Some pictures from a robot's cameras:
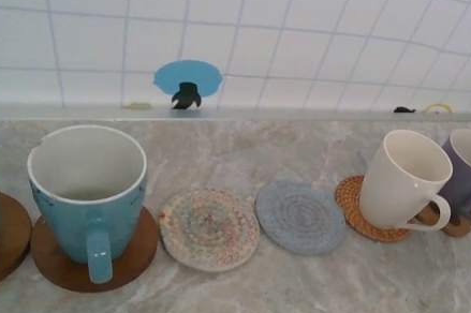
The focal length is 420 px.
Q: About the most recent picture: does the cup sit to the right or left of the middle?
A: right
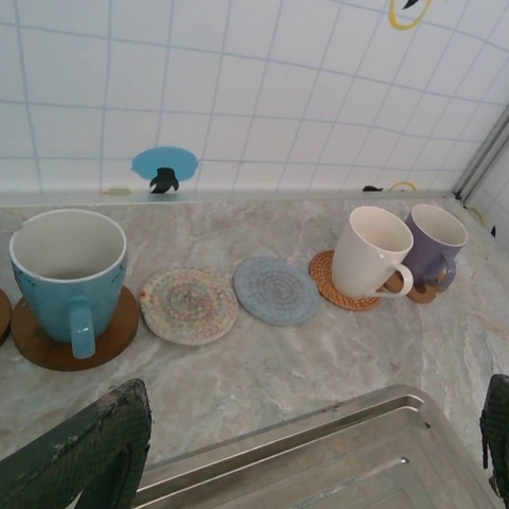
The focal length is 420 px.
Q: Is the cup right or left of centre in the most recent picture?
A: left
